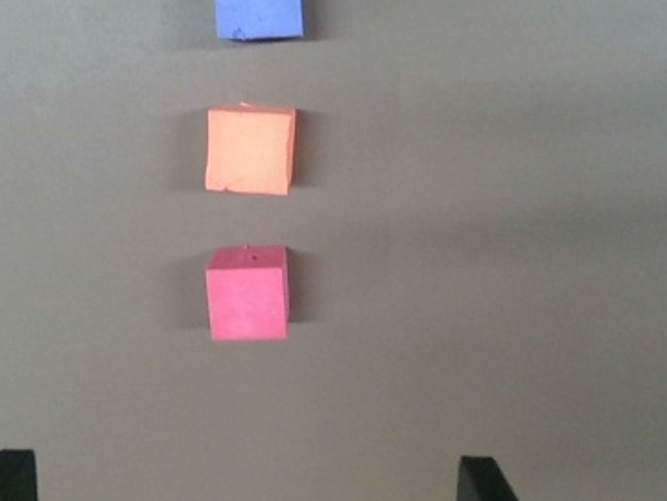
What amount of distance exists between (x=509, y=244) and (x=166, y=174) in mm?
294

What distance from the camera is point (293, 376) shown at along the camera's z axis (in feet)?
2.10

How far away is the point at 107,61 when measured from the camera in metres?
0.56

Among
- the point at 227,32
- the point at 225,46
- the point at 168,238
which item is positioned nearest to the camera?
the point at 227,32

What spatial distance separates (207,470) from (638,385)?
0.40m

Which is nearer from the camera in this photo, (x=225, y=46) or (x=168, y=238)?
(x=225, y=46)

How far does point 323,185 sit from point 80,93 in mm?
213

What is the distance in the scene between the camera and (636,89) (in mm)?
578

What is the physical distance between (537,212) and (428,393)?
18.5 centimetres

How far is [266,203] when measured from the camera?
597mm

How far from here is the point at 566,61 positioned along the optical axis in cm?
57.0

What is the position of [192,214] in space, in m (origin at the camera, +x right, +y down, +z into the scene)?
(-0.120, -0.030, 0.598)

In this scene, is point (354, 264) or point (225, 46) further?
point (354, 264)

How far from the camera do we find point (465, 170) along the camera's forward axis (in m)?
0.59

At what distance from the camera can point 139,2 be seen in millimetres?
549

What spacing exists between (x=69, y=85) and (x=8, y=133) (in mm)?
67

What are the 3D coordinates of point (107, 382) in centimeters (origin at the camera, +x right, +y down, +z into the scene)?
(-20.4, 11.9, 63.8)

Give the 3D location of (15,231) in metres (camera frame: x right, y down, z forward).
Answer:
(-0.273, -0.016, 0.597)

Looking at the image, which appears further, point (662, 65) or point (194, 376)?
point (194, 376)

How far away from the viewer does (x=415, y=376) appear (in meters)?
0.64

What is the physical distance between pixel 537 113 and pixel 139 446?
0.46 metres

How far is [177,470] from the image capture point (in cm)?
66.4

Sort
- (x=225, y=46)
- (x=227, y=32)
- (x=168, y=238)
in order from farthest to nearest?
(x=168, y=238)
(x=225, y=46)
(x=227, y=32)
